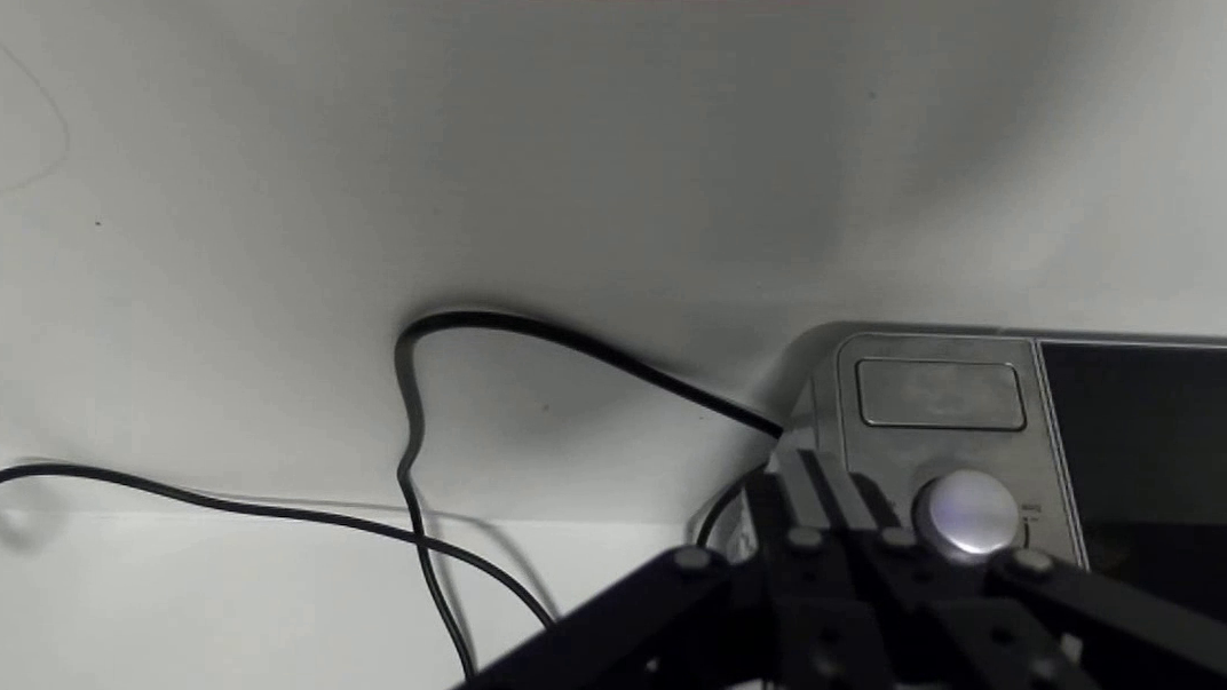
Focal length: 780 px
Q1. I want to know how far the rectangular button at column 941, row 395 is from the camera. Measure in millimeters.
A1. 285 millimeters

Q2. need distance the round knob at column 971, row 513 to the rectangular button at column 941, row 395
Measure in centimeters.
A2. 4.9 centimeters

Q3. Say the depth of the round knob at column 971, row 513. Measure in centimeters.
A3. 25.5 centimeters

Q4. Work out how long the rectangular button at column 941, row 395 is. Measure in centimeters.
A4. 5.9 centimeters

